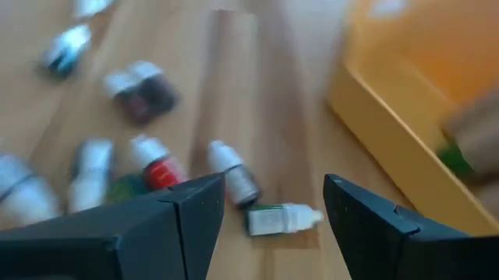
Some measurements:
Q: If the two vertical halves of the frame changed places, would the red bottle @ (164, 170) be found to the left of the centre line?
A: no
Q: If you counted objects on each side of the photo's vertical midline, which side's count, left or right, would include the red bottle @ (164, 170)?
A: left
